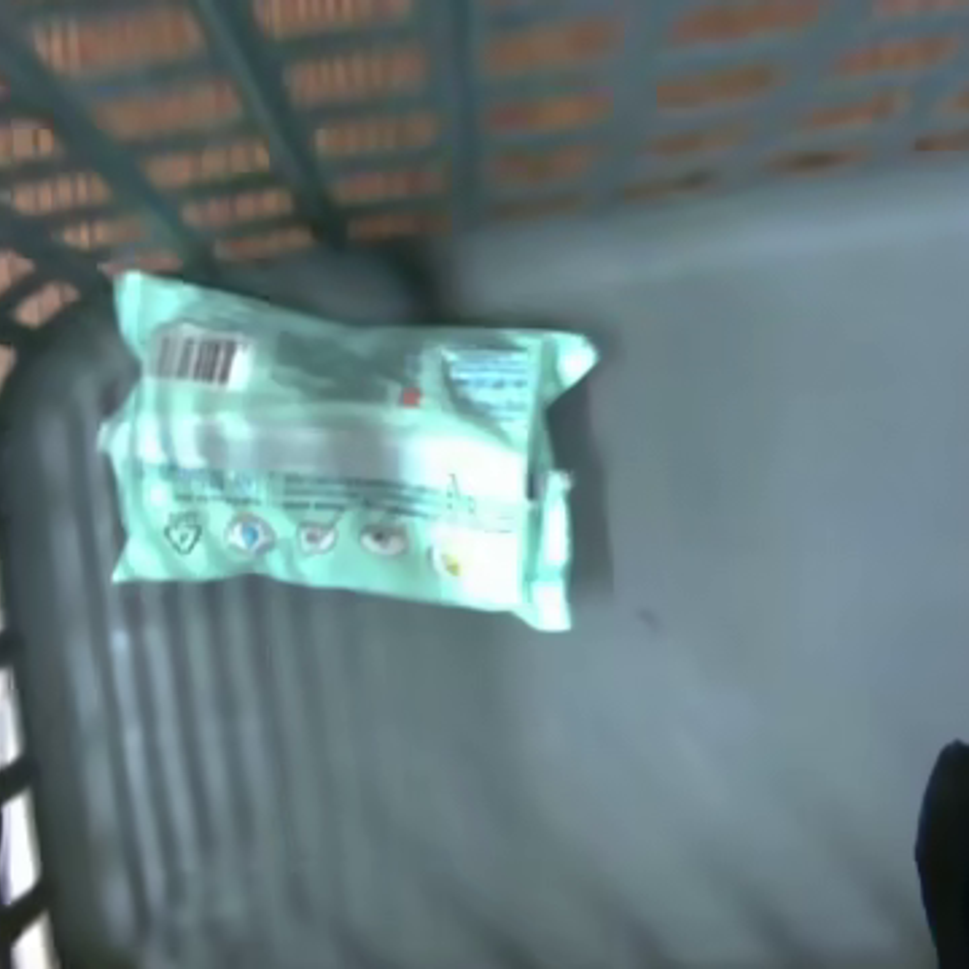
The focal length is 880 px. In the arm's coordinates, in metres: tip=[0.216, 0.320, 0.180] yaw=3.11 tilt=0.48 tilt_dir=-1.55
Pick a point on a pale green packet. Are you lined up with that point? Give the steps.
Pale green packet: at (329, 453)
Going straight down, the gripper lands at: (455, 615)
Offset right in the image ≈ -0.031 m
Offset up in the image ≈ 0.045 m
Image right, in the arm's axes = (cos(yaw), sin(yaw)) = (cos(3.11), sin(3.11)) = (-1.000, 0.032)
Image up, in the arm's axes = (-sin(yaw), cos(yaw)) = (-0.032, -1.000)
Move = offset right · image right + offset up · image up = -0.031 · (-1.000, 0.032) + 0.045 · (-0.032, -1.000) = (0.030, -0.046) m
New position = tip + move = (0.216, 0.320) + (0.030, -0.046) = (0.246, 0.274) m
Distance to move = √(0.030² + (-0.046)²) = 0.055 m
Lined up (within 0.02 m)? 0.055 ≥ 0.02, so no
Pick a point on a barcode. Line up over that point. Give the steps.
Barcode: at (200, 359)
Going straight down, the gripper lands at: (455, 615)
Offset right in the image ≈ -0.067 m
Offset up in the image ≈ 0.070 m
Image right, in the arm's axes = (cos(yaw), sin(yaw)) = (cos(3.11), sin(3.11)) = (-1.000, 0.032)
Image up, in the arm's axes = (-sin(yaw), cos(yaw)) = (-0.032, -1.000)
Move = offset right · image right + offset up · image up = -0.067 · (-1.000, 0.032) + 0.070 · (-0.032, -1.000) = (0.065, -0.072) m
New position = tip + move = (0.216, 0.320) + (0.065, -0.072) = (0.281, 0.248) m
Distance to move = √(0.065² + (-0.072)²) = 0.097 m
Already lined up (within 0.02 m)? 0.097 ≥ 0.02, so no
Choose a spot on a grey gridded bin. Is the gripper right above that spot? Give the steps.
Grey gridded bin: at (905, 224)
Going straight down, the gripper lands at: (455, 615)
Offset right in the image ≈ 0.127 m
Offset up in the image ≈ 0.114 m
Image right, in the arm's axes = (cos(yaw), sin(yaw)) = (cos(3.11), sin(3.11)) = (-1.000, 0.032)
Image up, in the arm's axes = (-sin(yaw), cos(yaw)) = (-0.032, -1.000)
Move = offset right · image right + offset up · image up = 0.127 · (-1.000, 0.032) + 0.114 · (-0.032, -1.000) = (-0.131, -0.110) m
New position = tip + move = (0.216, 0.320) + (-0.131, -0.110) = (0.085, 0.210) m
Distance to move = √((-0.131)² + (-0.110)²) = 0.171 m
Lined up (within 0.02 m)? 0.171 ≥ 0.02, so no
